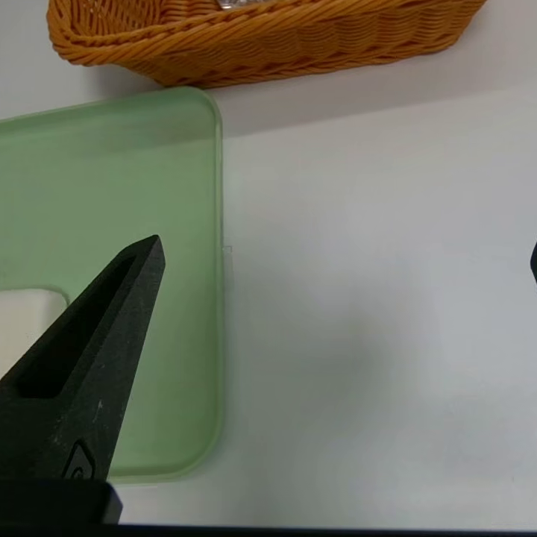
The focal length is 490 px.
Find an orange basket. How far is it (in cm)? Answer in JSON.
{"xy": [189, 43], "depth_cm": 27.9}
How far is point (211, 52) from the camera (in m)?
0.31
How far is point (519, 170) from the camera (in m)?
0.30
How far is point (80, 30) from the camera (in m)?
0.30
